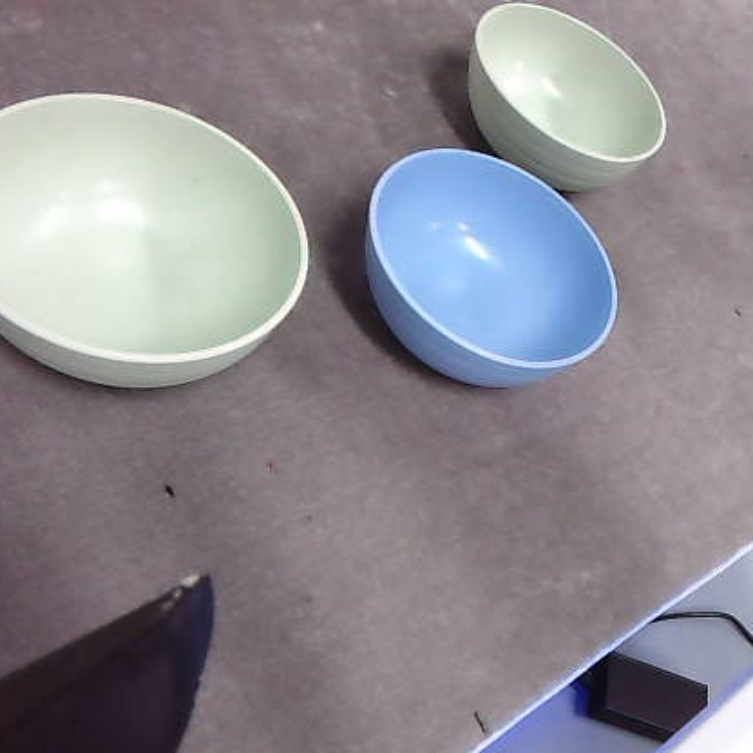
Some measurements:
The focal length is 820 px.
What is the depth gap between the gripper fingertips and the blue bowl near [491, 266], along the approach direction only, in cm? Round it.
37 centimetres.
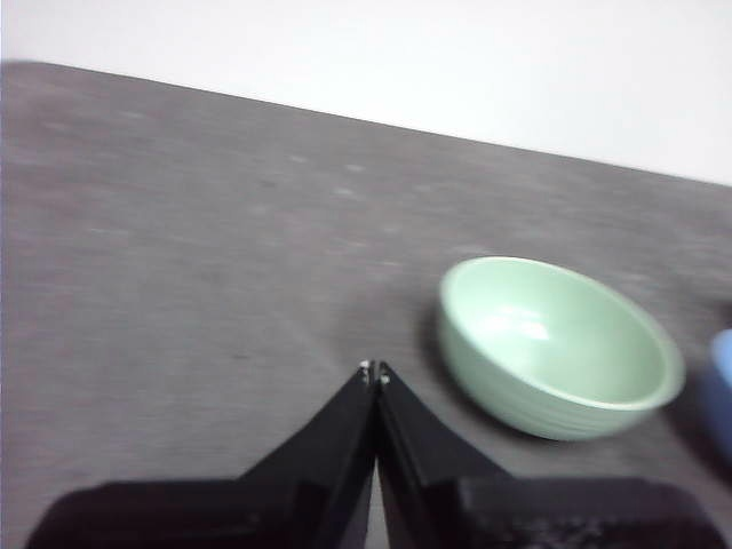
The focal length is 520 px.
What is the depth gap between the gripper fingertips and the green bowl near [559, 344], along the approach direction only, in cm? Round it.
21 centimetres.
